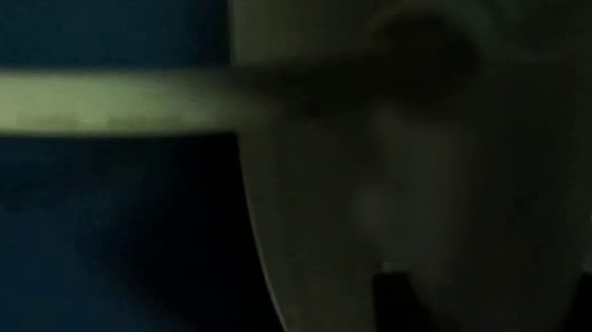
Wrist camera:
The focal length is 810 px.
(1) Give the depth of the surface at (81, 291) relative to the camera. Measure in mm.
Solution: 289mm
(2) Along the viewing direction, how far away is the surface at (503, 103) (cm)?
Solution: 13.8cm
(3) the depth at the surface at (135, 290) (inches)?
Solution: 11.3in
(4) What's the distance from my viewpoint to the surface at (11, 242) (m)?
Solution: 0.283m
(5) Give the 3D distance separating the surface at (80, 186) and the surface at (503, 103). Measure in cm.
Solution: 17.4cm
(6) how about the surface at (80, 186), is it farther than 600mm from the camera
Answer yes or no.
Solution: No
